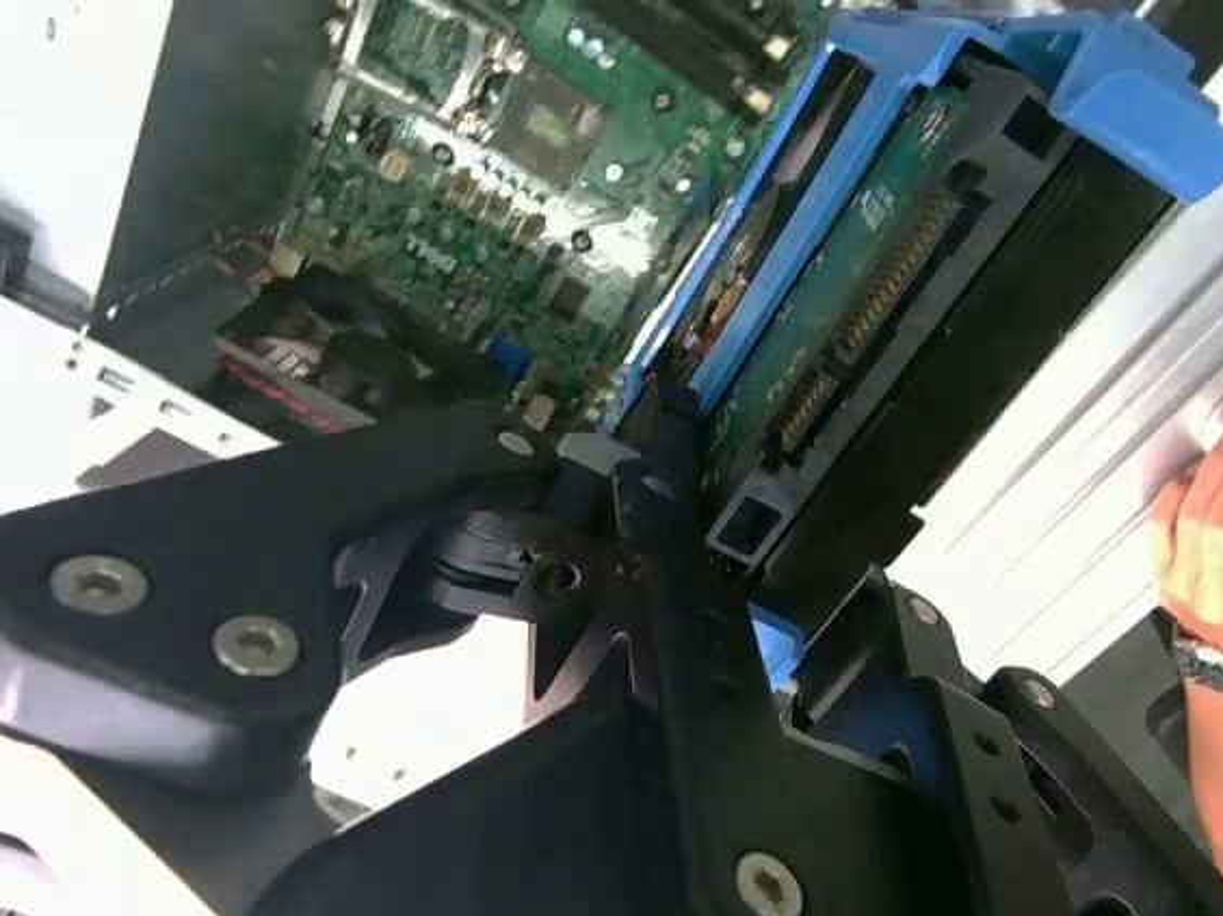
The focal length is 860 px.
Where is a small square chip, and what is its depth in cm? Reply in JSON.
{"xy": [550, 124], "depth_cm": 39.0}
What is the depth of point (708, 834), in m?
0.064
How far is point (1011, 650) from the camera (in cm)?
56.0
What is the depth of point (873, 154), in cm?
12.6
